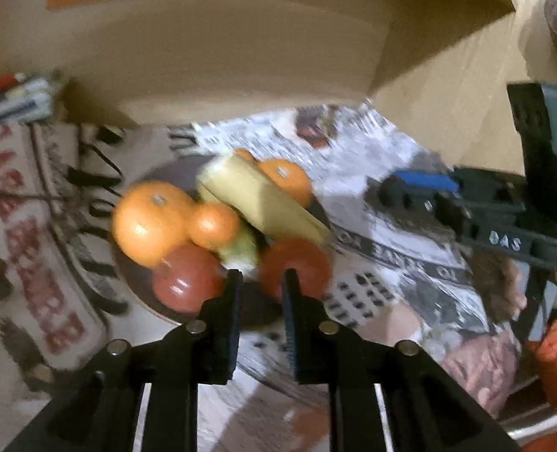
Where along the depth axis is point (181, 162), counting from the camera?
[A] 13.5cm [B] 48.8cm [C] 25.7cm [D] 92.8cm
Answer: [C]
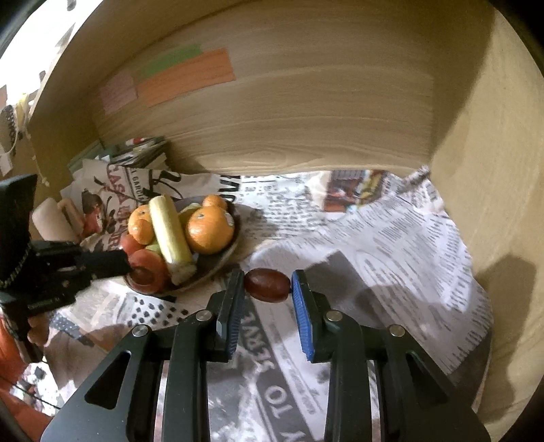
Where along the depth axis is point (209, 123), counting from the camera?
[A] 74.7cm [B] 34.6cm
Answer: [B]
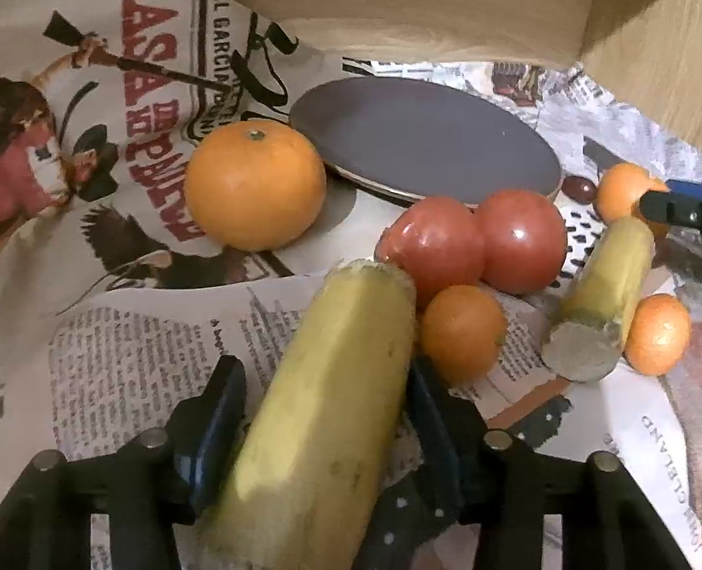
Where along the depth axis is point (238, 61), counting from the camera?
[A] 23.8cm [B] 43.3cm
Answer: [A]
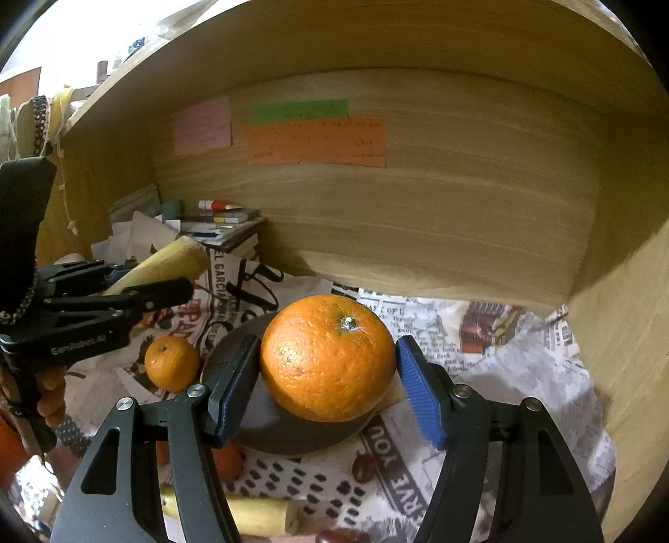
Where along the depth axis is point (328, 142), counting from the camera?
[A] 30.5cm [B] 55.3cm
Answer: [A]
